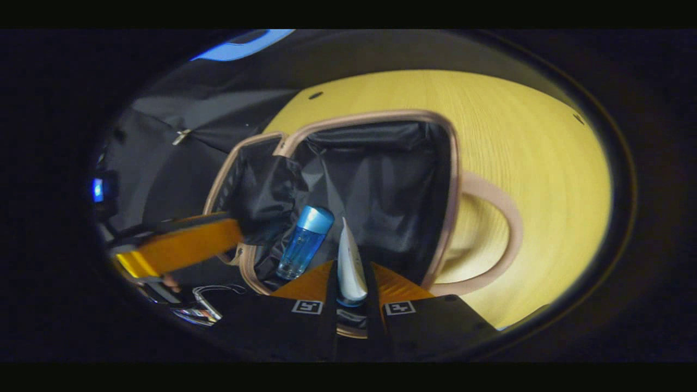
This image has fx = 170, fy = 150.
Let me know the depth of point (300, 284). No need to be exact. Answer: Roughly 10 centimeters.
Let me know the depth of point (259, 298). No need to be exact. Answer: Roughly 7 centimeters.
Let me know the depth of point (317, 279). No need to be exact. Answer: Roughly 10 centimeters.
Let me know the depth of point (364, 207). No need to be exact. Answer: Roughly 21 centimeters.
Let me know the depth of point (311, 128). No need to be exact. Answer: Roughly 20 centimeters.
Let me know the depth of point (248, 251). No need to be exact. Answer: Roughly 20 centimeters.
